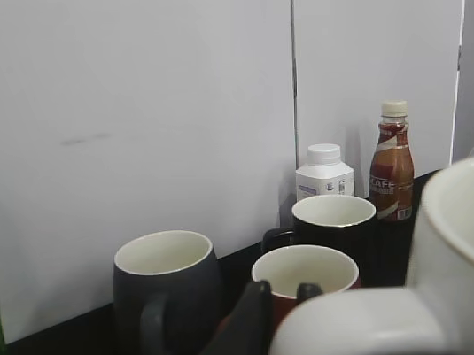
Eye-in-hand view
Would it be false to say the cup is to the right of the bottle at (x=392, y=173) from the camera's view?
yes
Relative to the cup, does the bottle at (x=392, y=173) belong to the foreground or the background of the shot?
the background
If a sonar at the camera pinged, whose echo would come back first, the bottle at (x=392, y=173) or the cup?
the cup
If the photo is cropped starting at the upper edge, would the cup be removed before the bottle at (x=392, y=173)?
no
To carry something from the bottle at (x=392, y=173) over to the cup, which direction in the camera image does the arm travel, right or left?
left
